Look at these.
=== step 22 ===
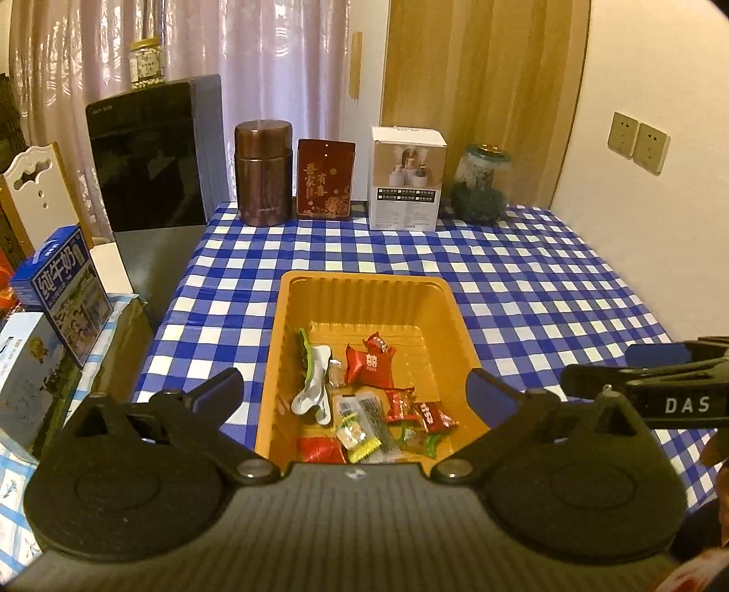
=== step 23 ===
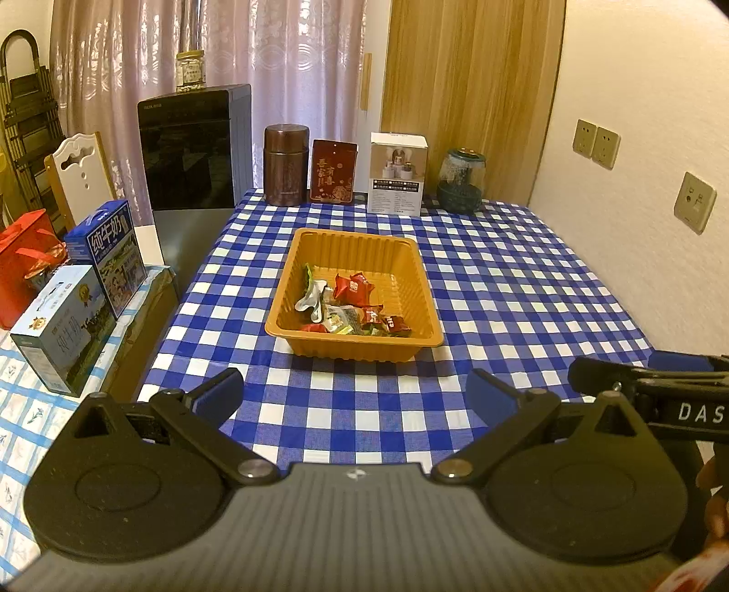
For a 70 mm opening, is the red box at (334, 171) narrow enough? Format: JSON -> {"result": false}
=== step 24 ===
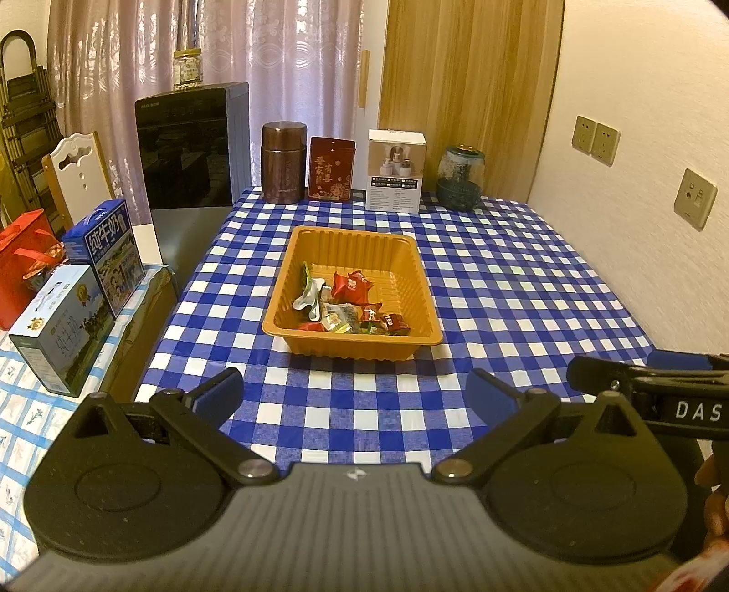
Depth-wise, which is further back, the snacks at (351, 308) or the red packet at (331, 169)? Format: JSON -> {"result": "red packet"}
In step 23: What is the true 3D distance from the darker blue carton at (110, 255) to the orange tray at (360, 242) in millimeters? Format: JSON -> {"result_mm": 717}
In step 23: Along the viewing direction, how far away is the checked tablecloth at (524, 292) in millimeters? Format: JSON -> {"result_mm": 612}
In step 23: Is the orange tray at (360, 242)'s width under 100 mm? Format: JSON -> {"result": false}
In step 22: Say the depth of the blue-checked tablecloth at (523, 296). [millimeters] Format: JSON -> {"result_mm": 527}
